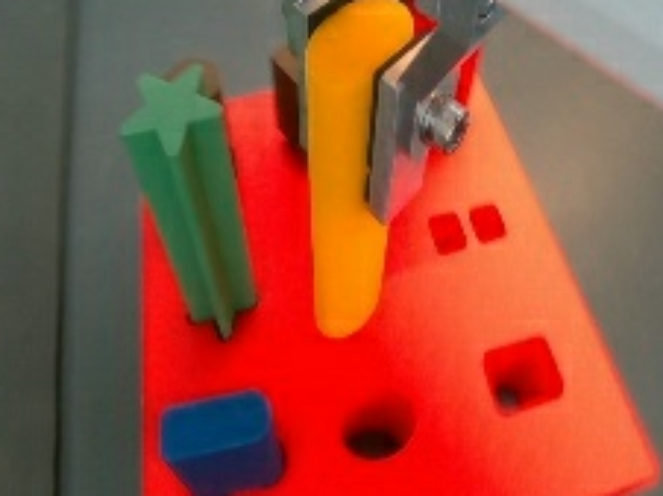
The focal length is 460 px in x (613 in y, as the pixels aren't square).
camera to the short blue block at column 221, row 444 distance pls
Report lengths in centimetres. It's about 16.1 centimetres away.
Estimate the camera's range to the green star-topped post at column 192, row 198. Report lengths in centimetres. It's roughly 16.8 centimetres from the lens.
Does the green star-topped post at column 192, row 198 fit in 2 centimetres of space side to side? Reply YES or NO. NO
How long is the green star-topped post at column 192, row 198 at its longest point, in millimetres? Maybe 101 millimetres.
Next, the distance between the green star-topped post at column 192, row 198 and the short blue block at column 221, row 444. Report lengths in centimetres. 6.7 centimetres
